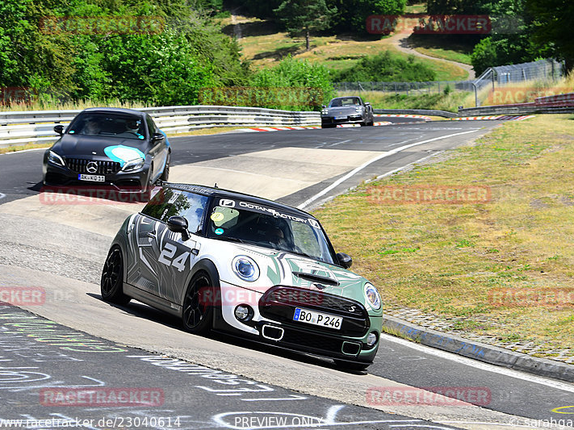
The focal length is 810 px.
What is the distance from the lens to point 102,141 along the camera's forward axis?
52.3 ft

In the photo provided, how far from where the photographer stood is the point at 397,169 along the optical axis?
22.9 m

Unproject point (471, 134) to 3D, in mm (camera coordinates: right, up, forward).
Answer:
(7231, 3172, 31719)

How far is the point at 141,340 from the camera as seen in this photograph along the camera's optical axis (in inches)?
278

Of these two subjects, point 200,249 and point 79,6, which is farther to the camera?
point 79,6

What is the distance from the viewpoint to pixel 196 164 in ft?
76.3

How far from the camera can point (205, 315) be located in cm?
777

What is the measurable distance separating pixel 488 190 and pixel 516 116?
2886 cm

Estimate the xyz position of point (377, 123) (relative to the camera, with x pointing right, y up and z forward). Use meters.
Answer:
(5.60, 5.65, 49.91)

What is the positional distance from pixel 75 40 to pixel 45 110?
20.6m

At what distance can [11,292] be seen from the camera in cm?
863

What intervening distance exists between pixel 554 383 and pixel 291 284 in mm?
2739

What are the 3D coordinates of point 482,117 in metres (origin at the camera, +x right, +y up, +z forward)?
(12.69, 6.35, 52.45)

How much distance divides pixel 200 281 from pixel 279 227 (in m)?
1.33

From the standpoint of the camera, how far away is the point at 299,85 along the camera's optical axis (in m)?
68.5

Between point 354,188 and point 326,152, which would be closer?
point 354,188

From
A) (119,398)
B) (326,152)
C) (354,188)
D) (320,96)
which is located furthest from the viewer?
(320,96)

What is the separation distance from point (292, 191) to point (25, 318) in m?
13.2

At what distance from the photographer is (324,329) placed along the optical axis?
7.73 meters

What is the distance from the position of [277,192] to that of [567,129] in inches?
585

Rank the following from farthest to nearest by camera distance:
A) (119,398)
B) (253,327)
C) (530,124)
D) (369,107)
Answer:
(369,107) > (530,124) > (253,327) > (119,398)

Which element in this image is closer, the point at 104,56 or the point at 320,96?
the point at 104,56

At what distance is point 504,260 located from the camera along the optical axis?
13.1 metres
